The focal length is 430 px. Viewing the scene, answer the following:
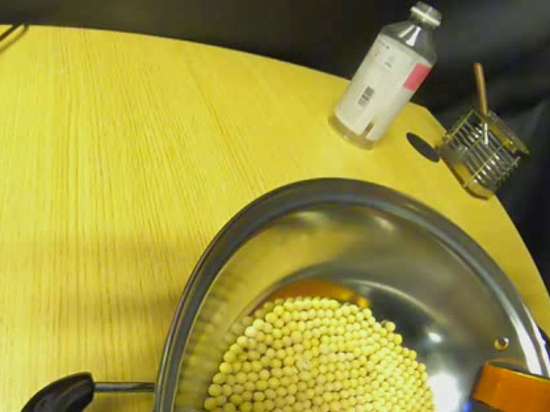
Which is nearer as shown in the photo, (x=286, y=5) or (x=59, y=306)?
(x=59, y=306)

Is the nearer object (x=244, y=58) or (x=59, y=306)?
(x=59, y=306)

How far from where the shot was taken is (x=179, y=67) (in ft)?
1.306

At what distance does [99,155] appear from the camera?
0.848 ft

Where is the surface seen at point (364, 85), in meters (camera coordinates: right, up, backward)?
(0.098, 0.132, -0.397)

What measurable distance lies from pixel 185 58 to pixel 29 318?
1.156ft

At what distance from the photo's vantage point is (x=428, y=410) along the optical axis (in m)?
0.228

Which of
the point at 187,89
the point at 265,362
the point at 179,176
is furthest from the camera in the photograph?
the point at 187,89

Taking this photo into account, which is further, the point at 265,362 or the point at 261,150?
the point at 261,150

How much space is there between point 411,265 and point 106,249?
176 mm

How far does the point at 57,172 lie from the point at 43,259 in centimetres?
7.4

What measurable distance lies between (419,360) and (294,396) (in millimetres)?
99

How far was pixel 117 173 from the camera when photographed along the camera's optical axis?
25.3cm

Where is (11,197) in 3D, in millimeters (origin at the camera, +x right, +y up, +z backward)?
(-146, 9, -203)

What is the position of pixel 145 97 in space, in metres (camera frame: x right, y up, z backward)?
(-0.101, 0.105, -0.331)

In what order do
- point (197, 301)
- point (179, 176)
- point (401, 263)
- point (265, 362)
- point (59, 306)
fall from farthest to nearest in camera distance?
point (179, 176) > point (401, 263) > point (265, 362) > point (59, 306) > point (197, 301)

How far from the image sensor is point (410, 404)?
22.4 centimetres

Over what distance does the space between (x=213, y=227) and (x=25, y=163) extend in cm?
12.7

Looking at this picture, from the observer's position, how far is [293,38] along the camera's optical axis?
51.1 cm

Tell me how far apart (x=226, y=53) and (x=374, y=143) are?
0.663 ft

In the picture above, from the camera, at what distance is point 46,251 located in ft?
0.623

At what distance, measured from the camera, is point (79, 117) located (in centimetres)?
27.8

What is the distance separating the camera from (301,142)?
384 millimetres
